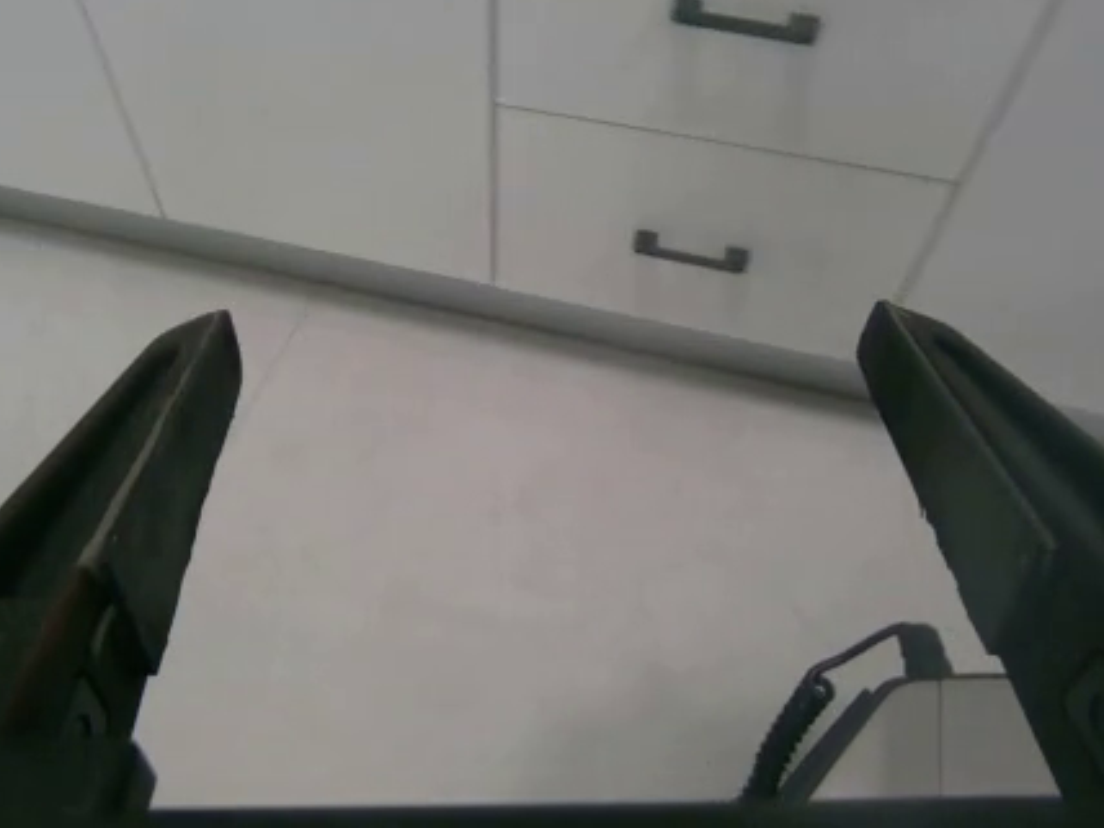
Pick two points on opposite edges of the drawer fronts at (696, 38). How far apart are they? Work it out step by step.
Physical size ~ 34.2 cm
Edges: (501, 38), (1022, 38)
Apparent size = 1022 - 501 = 521 px
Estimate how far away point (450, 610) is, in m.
0.707
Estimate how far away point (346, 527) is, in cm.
75.4
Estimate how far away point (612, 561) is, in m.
0.735
